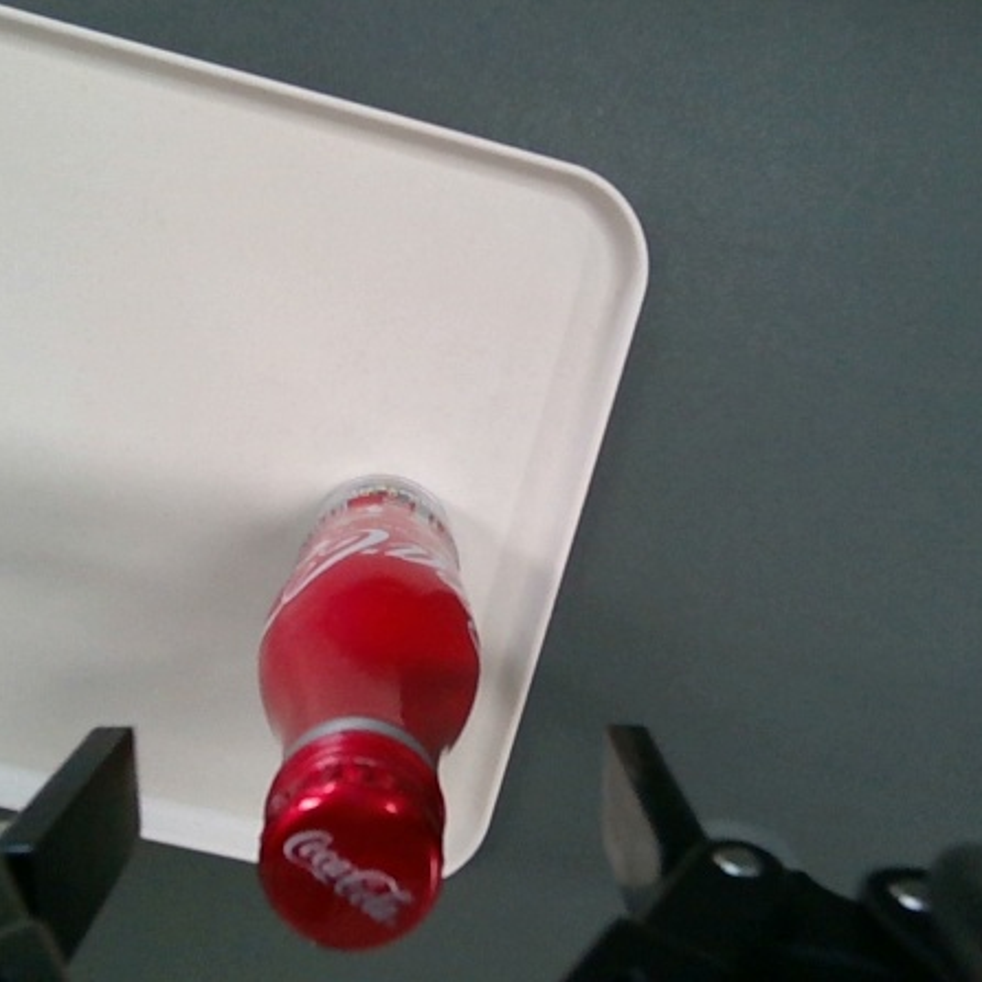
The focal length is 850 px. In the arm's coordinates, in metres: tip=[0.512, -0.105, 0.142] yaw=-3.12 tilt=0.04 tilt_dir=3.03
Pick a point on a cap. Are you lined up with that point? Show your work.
Cap: at (352, 833)
Spot straight below the gripper: (361, 746)
Gap right in the image ≈ -0.001 m
Gap up in the image ≈ -0.004 m
Image right, in the arm's axes = (cos(yaw), sin(yaw)) = (cos(-3.12), sin(-3.12)) = (-1.000, -0.022)
Image up, in the arm's axes = (-sin(yaw), cos(yaw)) = (0.022, -1.000)
Move = gap right * image right + gap up * image up = -0.001 * (-1.000, -0.022) + (-0.004) * (0.022, -1.000) = (0.001, 0.004) m
Target = tip + move = (0.512, -0.105) + (0.001, 0.004) = (0.513, -0.101) m
Distance to move = sqrt(0.001^2 + 0.004^2) = 0.004 m
Lined up (within 0.02 m)? 0.004 < 0.02, so yes
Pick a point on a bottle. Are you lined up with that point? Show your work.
Bottle: at (367, 657)
Spot straight below the gripper: (361, 746)
Gap right in the image ≈ 0.001 m
Gap up in the image ≈ 0.009 m
Image right, in the arm's axes = (cos(yaw), sin(yaw)) = (cos(-3.12), sin(-3.12)) = (-1.000, -0.022)
Image up, in the arm's axes = (-sin(yaw), cos(yaw)) = (0.022, -1.000)
Move = gap right * image right + gap up * image up = 0.001 * (-1.000, -0.022) + 0.009 * (0.022, -1.000) = (-0.001, -0.009) m
Target = tip + move = (0.512, -0.105) + (-0.001, -0.009) = (0.511, -0.114) m
Distance to move = sqrt((-0.001)^2 + (-0.009)^2) = 0.009 m
Lined up (within 0.02 m)? 0.009 < 0.02, so yes
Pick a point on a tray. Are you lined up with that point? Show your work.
Tray: at (69, 302)
Spot straight below the gripper: (361, 746)
Gap right in the image ≈ -0.099 m
Gap up in the image ≈ 0.088 m
Image right, in the arm's axes = (cos(yaw), sin(yaw)) = (cos(-3.12), sin(-3.12)) = (-1.000, -0.022)
Image up, in the arm's axes = (-sin(yaw), cos(yaw)) = (0.022, -1.000)
Move = gap right * image right + gap up * image up = -0.099 * (-1.000, -0.022) + 0.088 * (0.022, -1.000) = (0.101, -0.086) m
Target = tip + move = (0.512, -0.105) + (0.101, -0.086) = (0.613, -0.191) m
Distance to move = sqrt(0.101^2 + (-0.086)^2) = 0.133 m
Lined up (within 0.02 m)? 0.133 >= 0.02, so no
